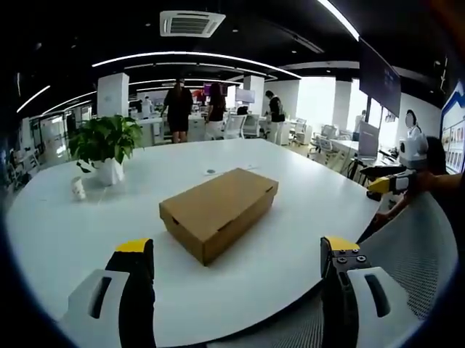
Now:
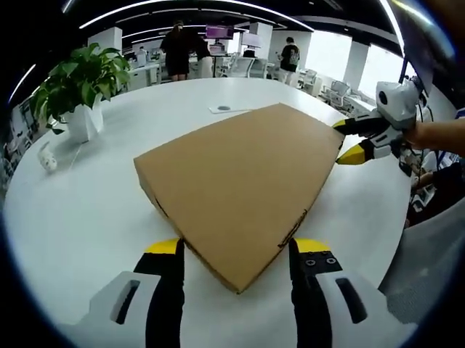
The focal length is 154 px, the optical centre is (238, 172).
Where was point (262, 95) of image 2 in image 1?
[243, 157]
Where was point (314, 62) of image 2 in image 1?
[304, 110]
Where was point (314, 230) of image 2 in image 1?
[256, 244]
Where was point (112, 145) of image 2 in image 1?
[132, 191]
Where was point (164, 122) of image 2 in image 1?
[169, 180]
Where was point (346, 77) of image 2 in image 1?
[334, 119]
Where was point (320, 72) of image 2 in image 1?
[310, 120]
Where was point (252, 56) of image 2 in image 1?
[245, 112]
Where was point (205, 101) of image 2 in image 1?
[198, 164]
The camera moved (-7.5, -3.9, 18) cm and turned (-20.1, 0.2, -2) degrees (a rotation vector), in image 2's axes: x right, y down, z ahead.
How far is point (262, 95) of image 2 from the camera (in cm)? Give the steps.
Match in image 1: (243, 157)
Lens distortion: too large to triangulate
Depth by eye ≈ 63.8 cm
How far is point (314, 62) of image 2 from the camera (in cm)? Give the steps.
Match in image 1: (304, 110)
Lens distortion: too large to triangulate
Depth by eye ≈ 390.0 cm
